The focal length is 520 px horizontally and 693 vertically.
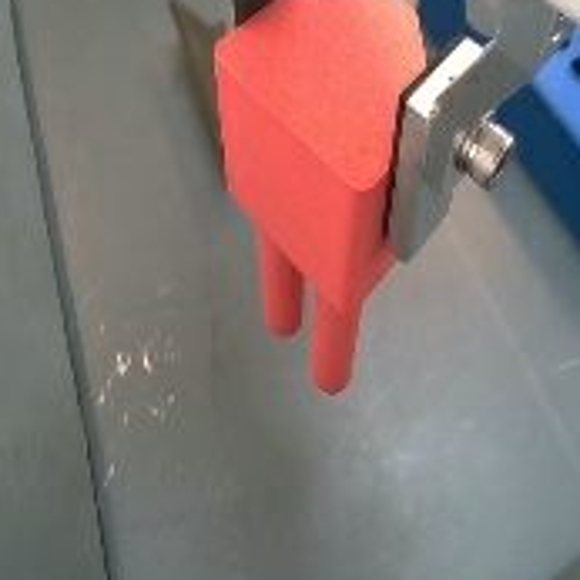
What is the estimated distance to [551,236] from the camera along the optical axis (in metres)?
0.35

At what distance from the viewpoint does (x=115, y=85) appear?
40.8 cm

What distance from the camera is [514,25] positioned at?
0.09 metres

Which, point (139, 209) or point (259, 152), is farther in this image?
point (139, 209)

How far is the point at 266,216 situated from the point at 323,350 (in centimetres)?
4.9

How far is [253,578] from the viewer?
0.908 ft

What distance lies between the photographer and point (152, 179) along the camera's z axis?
0.37m

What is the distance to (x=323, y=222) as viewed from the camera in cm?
12.7

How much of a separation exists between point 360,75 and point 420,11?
1.105ft

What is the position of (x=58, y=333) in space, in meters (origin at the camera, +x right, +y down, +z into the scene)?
(-0.136, 0.019, 0.315)

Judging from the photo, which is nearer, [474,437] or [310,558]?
[310,558]

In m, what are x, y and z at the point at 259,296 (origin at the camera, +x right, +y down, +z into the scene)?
(-0.019, 0.003, 0.337)

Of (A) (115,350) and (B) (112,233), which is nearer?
(A) (115,350)

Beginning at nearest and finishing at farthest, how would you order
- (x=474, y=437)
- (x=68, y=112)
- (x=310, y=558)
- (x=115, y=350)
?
(x=310, y=558), (x=474, y=437), (x=115, y=350), (x=68, y=112)

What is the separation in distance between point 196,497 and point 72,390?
0.278 feet

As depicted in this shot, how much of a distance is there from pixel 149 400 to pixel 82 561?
0.240 ft

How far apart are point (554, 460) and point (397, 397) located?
91 millimetres

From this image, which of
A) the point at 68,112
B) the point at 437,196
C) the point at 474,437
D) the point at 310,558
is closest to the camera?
the point at 437,196

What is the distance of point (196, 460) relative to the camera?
0.30m

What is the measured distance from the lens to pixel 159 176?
0.37m

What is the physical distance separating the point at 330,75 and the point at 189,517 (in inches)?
8.63

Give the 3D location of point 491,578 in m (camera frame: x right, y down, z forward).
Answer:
(0.104, 0.111, 0.272)

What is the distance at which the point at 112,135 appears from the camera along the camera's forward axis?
38.9 cm
